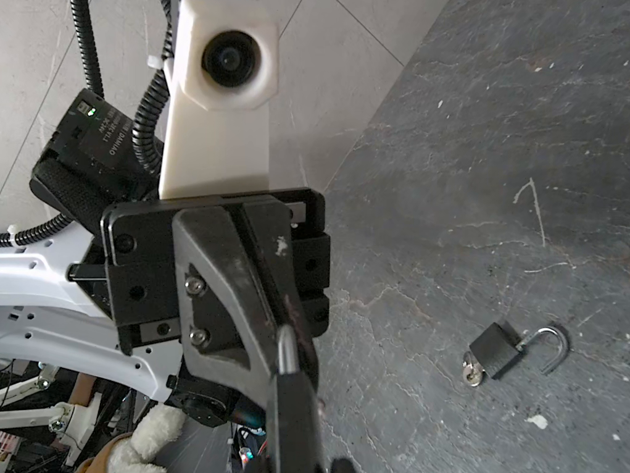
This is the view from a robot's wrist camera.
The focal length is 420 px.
From this vantage point, how far off is the spot at pixel (x=511, y=257), in cm? Answer in a sentence.
The spot at pixel (x=511, y=257) lies at roughly 36.2cm from the camera.
How far is the spot at pixel (x=78, y=412) from where the picture was taken, in cm? Answer in a sentence.
Seen from the camera, the spot at pixel (x=78, y=412) lies at a depth of 125.5cm.
How far from the small black padlock at pixel (x=495, y=349) is the spot at pixel (x=219, y=44), in cm? Answer in a sentence.
The direct distance between the spot at pixel (x=219, y=44) and the small black padlock at pixel (x=495, y=349) works out to 28.6cm.
From the camera, how far is the small black padlock at pixel (x=495, y=349), in cm? Answer in a sentence.
The estimated depth of the small black padlock at pixel (x=495, y=349) from the camera is 32.3cm.
Please tell me the depth of the spot at pixel (x=12, y=30) as seen from the camera. (in cm) Answer in a sentence.
The camera's distance to the spot at pixel (x=12, y=30) comes out to 57.1cm.
